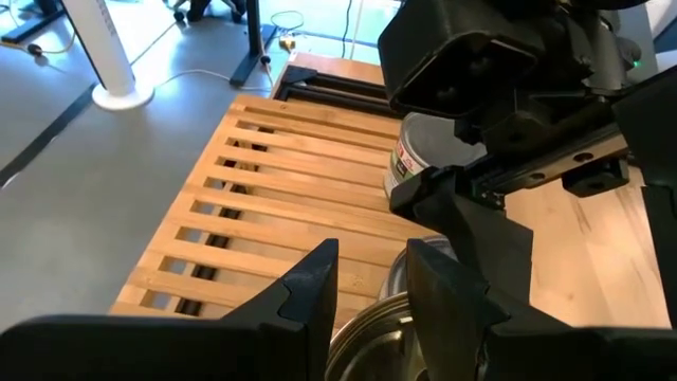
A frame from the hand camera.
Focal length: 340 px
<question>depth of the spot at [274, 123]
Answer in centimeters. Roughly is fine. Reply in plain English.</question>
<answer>About 36 cm.</answer>
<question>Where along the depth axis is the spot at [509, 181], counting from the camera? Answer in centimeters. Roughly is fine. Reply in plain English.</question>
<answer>The spot at [509, 181] sits about 16 cm away.</answer>
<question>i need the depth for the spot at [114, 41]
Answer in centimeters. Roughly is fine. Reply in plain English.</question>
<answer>It's 159 cm away.</answer>
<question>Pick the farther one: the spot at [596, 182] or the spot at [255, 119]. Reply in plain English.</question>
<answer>The spot at [255, 119] is deeper.</answer>
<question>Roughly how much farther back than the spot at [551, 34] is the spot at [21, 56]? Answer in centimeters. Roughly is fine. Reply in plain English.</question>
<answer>174 cm farther.</answer>
